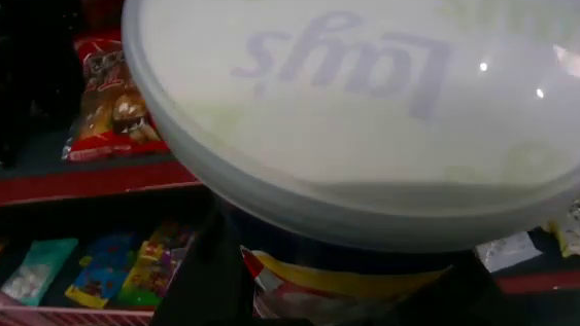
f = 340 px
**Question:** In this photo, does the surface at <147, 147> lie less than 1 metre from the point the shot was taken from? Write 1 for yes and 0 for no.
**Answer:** 1

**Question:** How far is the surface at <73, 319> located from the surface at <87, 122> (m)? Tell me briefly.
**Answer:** Around 0.341 metres.

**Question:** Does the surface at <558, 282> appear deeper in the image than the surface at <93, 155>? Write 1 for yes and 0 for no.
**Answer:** 1

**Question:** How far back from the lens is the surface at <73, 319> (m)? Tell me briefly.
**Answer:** 0.574 metres.

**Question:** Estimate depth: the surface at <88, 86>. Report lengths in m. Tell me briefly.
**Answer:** About 0.574 metres from the camera.

